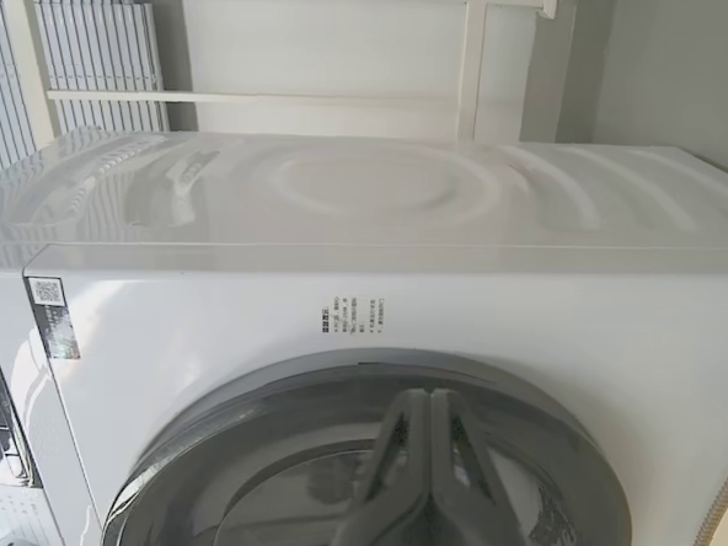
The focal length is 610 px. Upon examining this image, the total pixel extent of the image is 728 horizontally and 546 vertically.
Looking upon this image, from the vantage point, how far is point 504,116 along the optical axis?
4.737ft

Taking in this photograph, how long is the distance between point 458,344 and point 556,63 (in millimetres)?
943

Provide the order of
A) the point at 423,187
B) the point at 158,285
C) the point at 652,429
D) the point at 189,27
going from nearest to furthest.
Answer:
the point at 158,285
the point at 652,429
the point at 423,187
the point at 189,27

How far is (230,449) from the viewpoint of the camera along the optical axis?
1.507 ft

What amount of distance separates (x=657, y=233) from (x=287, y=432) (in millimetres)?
367

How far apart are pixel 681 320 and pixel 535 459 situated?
0.163 metres

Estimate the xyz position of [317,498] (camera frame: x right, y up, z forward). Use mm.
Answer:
(-45, -211, 550)

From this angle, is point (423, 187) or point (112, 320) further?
point (423, 187)

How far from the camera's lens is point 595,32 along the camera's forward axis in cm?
114.4

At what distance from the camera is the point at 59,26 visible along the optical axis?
1410 millimetres

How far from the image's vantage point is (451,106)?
4.752 ft

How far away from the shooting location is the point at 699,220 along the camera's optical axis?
0.569 metres

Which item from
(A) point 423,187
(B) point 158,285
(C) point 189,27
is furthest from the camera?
(C) point 189,27

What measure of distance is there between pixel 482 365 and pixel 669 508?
27.8cm

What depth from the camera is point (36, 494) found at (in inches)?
20.47

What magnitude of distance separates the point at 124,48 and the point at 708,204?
4.151ft

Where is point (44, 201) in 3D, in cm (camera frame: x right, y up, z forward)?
(-28.1, 6.1, 56.6)

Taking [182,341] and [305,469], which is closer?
[182,341]

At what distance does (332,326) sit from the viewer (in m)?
0.460

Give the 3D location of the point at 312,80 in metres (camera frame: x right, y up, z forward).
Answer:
(-0.114, 0.428, 1.446)

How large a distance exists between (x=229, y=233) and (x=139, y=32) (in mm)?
1101

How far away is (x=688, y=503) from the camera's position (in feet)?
1.798
